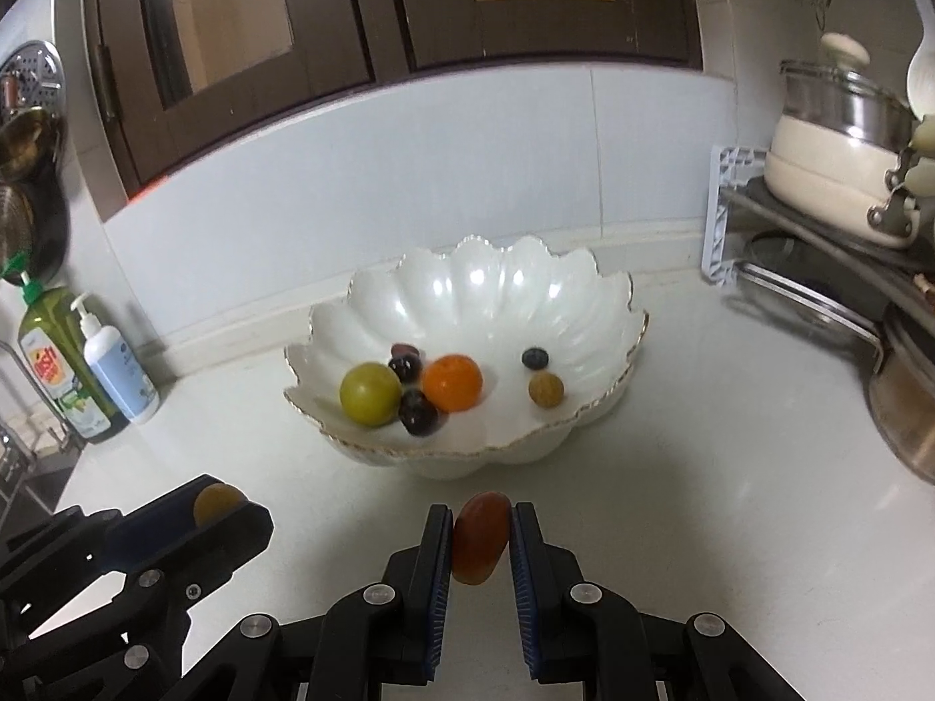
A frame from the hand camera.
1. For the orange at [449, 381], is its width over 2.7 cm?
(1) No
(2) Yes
2
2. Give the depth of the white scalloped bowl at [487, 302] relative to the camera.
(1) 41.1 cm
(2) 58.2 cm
1
